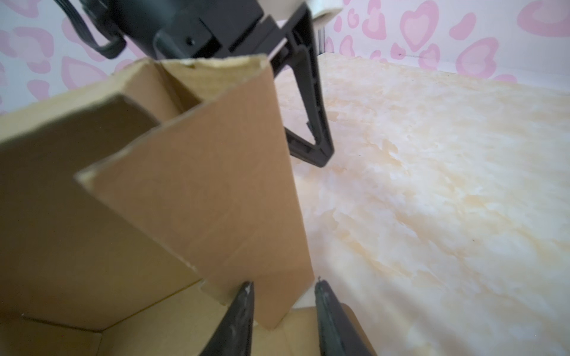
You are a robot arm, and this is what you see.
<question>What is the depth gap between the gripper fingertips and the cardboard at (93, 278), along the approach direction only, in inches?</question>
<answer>The cardboard at (93, 278) is 1 inch ahead.</answer>
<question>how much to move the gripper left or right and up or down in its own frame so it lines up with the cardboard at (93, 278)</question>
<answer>You'd move 4.7 inches to the left and 0.8 inches down.</answer>
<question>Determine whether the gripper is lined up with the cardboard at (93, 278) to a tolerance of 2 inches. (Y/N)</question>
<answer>N.</answer>
